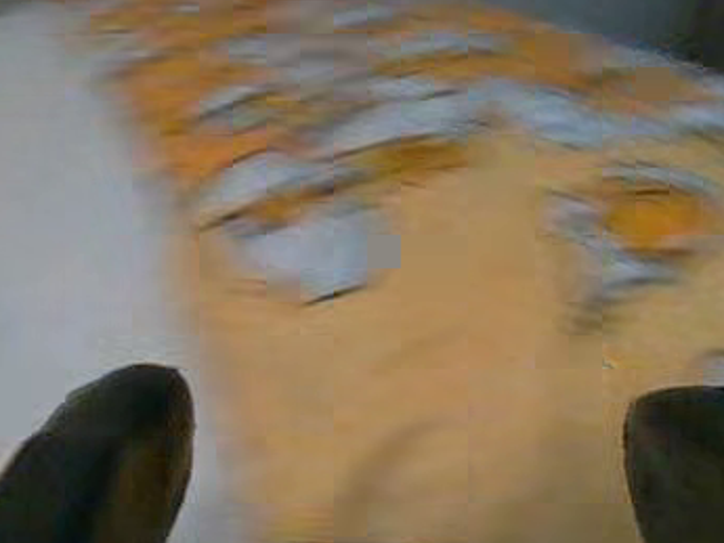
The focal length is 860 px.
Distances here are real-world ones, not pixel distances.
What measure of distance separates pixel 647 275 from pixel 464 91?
432 mm

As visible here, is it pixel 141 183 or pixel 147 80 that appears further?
pixel 147 80

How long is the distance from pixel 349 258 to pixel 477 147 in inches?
10.31

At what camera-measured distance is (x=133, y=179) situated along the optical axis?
2.167 ft

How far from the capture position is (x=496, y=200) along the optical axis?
0.629 m

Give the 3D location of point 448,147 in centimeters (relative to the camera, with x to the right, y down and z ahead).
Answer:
(7.3, -10.4, 73.9)

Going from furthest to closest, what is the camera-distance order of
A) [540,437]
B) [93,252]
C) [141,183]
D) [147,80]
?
[147,80] > [141,183] > [93,252] > [540,437]

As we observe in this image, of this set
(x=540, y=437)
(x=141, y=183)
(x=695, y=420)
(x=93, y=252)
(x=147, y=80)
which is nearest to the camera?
(x=695, y=420)

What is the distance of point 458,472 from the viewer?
37.2 centimetres

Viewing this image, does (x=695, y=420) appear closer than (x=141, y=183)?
Yes

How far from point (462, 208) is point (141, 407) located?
531 mm

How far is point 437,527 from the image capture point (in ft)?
1.192

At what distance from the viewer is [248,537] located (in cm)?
35.0

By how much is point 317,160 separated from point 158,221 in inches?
6.18

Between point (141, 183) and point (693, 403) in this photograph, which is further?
point (141, 183)

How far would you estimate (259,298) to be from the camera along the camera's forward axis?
0.472m

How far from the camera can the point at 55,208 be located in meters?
0.608

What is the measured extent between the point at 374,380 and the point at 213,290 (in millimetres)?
119

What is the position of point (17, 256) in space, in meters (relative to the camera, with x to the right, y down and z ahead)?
(-0.218, -0.009, 0.538)

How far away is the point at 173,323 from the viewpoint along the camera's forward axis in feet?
1.505

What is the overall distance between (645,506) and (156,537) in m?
0.058

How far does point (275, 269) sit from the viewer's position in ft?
1.650

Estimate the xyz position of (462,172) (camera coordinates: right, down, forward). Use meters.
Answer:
(0.078, -0.076, 0.678)
